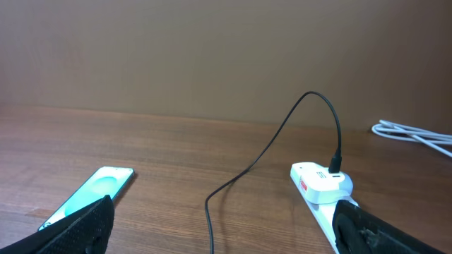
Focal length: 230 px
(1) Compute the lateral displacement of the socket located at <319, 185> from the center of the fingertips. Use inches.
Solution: 5 in right, approximately.
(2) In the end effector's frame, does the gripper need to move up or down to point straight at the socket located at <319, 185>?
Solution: Move the gripper down.
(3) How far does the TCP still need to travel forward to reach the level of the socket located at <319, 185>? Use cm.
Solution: It's 18 cm.
